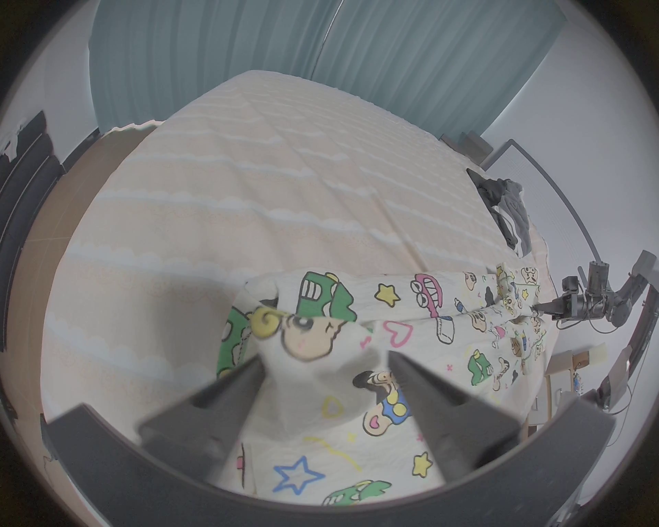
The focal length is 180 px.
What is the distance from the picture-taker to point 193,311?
10.7cm

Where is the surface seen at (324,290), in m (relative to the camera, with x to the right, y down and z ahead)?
(-0.003, 0.017, 0.116)

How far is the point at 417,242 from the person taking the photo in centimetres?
23.5

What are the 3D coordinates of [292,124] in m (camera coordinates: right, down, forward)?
(-0.073, -0.280, 0.297)

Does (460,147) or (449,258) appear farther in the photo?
(460,147)

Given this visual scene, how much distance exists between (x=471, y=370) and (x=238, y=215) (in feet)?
0.949

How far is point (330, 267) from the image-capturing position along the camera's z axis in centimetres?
16.5

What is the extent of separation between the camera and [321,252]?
0.558ft

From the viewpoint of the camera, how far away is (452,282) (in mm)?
193

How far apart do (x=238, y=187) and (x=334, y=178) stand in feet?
0.431

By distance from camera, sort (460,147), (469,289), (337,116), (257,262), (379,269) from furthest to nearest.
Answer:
(460,147) → (337,116) → (469,289) → (379,269) → (257,262)

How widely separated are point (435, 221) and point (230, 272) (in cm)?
32.7

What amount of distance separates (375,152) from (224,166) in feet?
1.034

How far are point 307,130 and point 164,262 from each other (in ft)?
1.091

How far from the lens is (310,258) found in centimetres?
16.3

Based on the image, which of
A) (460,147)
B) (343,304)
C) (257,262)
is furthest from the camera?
(460,147)

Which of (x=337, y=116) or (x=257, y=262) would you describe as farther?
(x=337, y=116)

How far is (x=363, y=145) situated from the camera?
0.353 metres

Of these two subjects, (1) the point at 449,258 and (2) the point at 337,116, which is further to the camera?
(2) the point at 337,116

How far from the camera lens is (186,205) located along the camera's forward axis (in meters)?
0.144

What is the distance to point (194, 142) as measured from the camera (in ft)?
0.626

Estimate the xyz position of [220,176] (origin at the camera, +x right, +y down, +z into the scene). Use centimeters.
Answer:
(-12.7, -10.2, 17.5)

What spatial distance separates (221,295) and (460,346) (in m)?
0.203
